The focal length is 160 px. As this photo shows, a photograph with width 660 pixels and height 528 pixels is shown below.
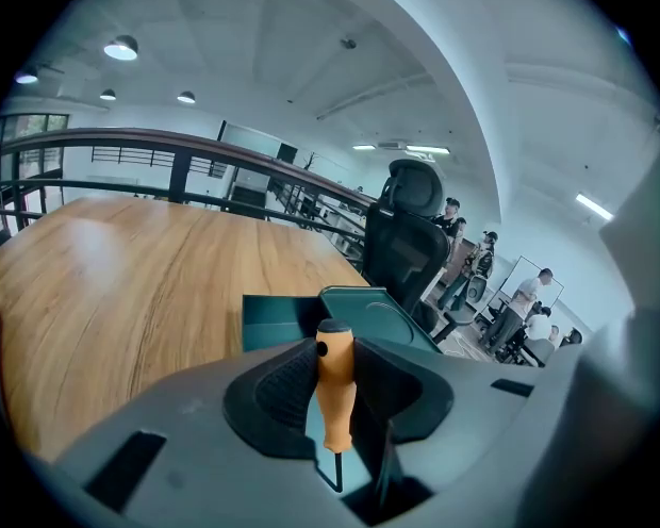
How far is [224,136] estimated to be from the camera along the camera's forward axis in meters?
3.282

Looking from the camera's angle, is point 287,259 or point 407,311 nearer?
point 287,259

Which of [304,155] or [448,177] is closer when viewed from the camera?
[448,177]

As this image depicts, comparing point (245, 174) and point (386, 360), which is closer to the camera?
point (386, 360)

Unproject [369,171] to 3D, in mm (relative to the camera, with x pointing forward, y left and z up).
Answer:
(4650, -1261, 2927)

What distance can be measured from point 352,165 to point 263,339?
5.718m

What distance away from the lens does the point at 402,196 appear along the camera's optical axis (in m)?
0.508

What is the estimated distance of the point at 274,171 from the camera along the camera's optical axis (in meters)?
0.574

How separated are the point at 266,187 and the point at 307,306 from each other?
16.808 feet

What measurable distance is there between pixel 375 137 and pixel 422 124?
1694mm

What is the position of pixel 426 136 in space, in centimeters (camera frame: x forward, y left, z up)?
(268.2, -210.7, 279.7)

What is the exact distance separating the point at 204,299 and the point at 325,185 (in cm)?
65.3

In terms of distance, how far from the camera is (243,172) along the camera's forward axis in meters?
3.899

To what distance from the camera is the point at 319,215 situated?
7.162 ft

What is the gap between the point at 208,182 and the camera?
126.24 inches

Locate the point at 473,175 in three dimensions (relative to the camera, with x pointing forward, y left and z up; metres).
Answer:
(2.723, -3.318, 2.063)

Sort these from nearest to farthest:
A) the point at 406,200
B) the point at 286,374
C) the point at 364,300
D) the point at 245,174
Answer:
the point at 286,374 → the point at 364,300 → the point at 406,200 → the point at 245,174

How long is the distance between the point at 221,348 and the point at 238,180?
5.121 metres

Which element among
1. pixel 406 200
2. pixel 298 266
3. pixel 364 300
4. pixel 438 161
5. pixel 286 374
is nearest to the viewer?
pixel 286 374

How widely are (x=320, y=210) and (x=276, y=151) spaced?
350.1 centimetres

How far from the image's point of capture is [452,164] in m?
2.901

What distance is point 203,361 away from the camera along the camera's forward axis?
136 millimetres

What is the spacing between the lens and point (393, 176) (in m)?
0.562
